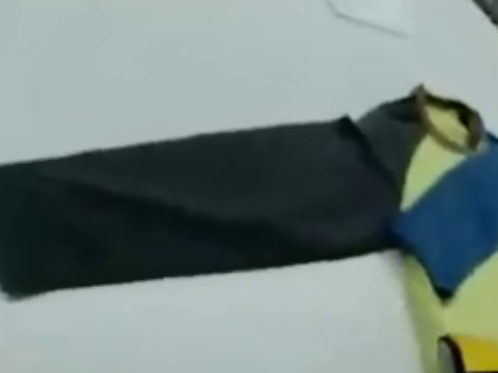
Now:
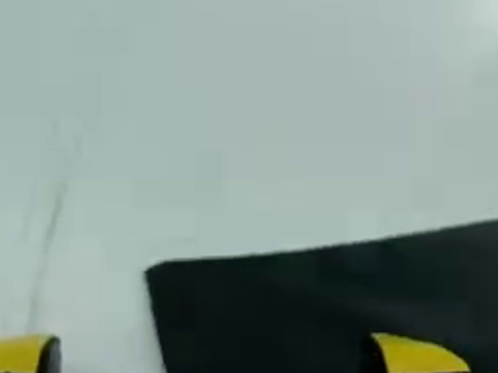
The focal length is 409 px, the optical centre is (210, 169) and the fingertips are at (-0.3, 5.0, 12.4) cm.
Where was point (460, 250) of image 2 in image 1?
[240, 150]
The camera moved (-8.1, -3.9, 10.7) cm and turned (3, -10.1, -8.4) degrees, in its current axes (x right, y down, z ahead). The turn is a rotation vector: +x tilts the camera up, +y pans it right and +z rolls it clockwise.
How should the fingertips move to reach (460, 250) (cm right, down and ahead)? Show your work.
Match in image 1: (240, 150)
Lens distortion: too large to triangulate
Depth by eye ≈ 20.2 cm
Right of the camera ≈ 14.6 cm
Down from the camera ≈ 4.7 cm
From the fingertips = (right, down, depth) - fingertips = (14.6, 4.7, 20.2) - (-0.3, 5.0, 12.4) = (14.9, -0.3, 7.8) cm
Between the fingers? no
